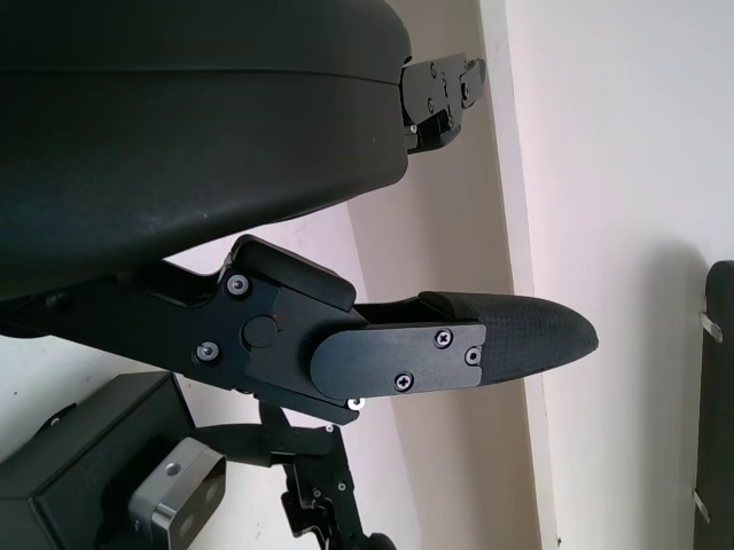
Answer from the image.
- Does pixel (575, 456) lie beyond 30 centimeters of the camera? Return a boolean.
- true
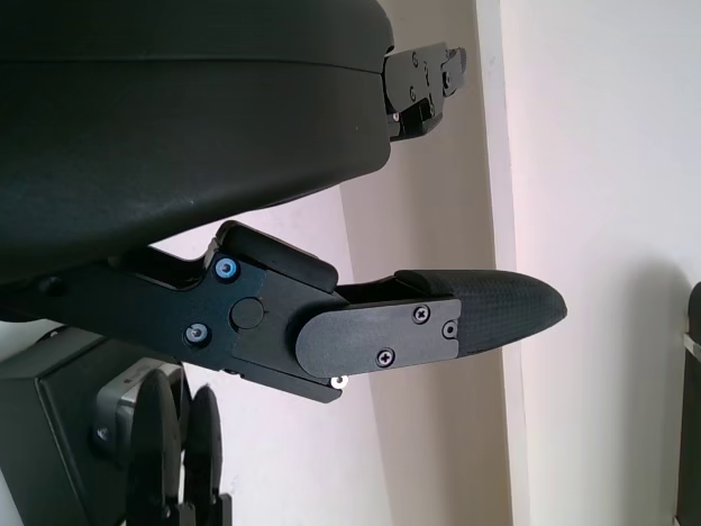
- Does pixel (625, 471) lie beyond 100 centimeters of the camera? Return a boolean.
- false
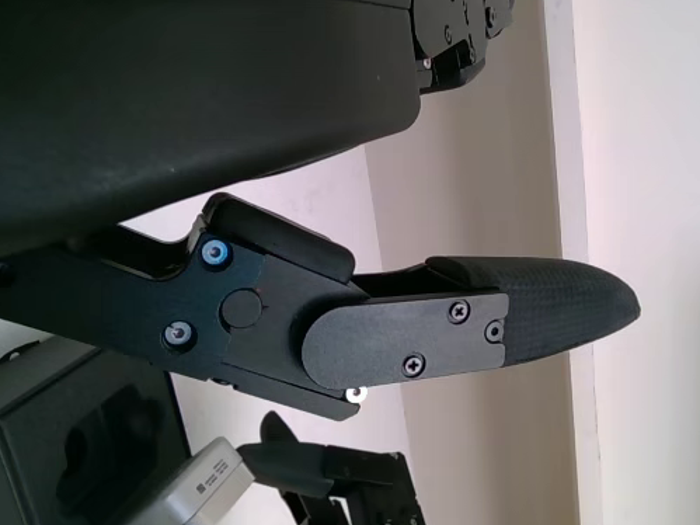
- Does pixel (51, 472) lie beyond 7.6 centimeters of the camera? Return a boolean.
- true
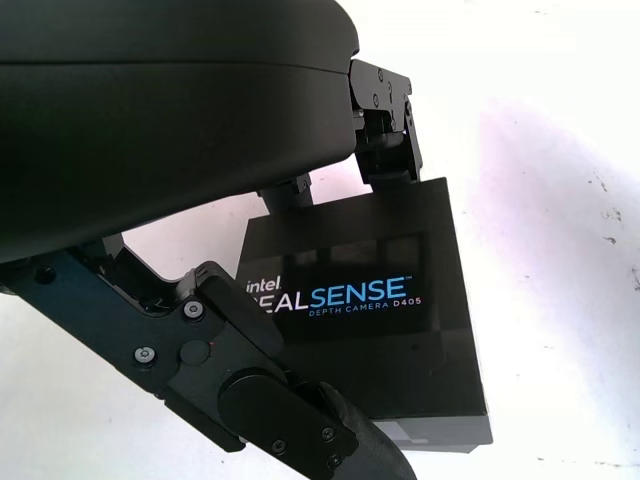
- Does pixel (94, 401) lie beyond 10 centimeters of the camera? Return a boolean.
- true
